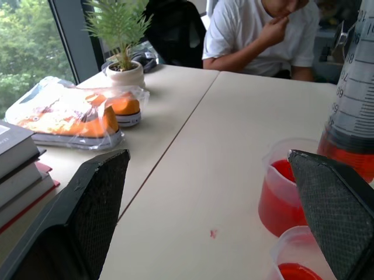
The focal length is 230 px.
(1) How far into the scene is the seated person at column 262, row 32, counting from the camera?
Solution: It's roughly 89.5 cm from the lens.
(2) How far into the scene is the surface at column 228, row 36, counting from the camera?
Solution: It's roughly 92.0 cm from the lens.
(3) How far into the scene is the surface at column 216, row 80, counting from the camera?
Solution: It's roughly 70.5 cm from the lens.
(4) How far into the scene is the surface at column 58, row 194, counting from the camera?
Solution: It's roughly 6.6 cm from the lens.
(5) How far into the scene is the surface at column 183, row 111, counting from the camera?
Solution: It's roughly 55.3 cm from the lens.
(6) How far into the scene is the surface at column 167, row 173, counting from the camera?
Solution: It's roughly 38.5 cm from the lens.
